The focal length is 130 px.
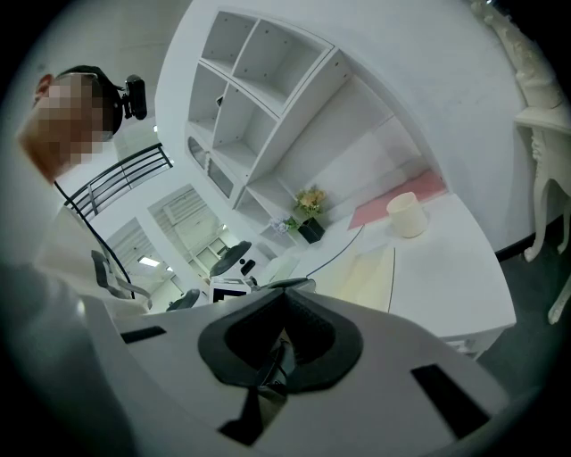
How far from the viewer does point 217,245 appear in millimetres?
4738

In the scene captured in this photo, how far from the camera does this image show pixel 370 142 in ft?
1.555

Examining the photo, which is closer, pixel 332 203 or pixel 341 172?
pixel 341 172

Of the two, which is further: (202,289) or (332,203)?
(202,289)

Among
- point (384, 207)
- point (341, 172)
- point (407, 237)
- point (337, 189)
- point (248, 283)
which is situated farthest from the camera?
point (337, 189)

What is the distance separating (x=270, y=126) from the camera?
2.190 feet

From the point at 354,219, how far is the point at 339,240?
127 mm

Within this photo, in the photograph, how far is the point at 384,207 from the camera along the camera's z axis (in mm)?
463

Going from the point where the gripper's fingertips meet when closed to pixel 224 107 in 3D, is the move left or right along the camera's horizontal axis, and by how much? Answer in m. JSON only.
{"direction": "left", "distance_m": 0.282}

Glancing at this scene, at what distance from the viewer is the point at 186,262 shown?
1567 millimetres

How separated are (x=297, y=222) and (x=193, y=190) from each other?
2605mm

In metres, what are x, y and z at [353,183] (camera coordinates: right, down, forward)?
(0.342, -0.206, 0.623)

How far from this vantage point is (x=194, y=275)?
156.8 centimetres

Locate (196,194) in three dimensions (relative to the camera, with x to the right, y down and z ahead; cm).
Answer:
(-190.5, -64.8, 256.1)

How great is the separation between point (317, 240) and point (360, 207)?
0.968ft

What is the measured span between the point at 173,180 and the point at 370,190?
2.592 m

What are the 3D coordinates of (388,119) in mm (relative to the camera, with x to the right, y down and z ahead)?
(409, -418, 376)

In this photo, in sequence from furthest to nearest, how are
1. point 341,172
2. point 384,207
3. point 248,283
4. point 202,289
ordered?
point 202,289 → point 341,172 → point 384,207 → point 248,283

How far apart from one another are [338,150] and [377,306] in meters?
0.634

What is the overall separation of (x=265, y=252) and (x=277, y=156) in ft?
3.591

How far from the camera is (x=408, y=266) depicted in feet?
0.764

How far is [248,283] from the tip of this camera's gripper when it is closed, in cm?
14.7

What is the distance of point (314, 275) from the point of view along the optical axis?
19.63 inches

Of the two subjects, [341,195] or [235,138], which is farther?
[235,138]

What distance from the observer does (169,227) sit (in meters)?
2.600

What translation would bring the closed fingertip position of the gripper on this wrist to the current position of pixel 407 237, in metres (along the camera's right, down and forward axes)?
(0.333, -0.017, 0.183)

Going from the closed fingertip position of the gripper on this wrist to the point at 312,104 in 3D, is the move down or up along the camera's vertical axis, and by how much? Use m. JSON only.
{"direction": "up", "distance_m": 0.517}
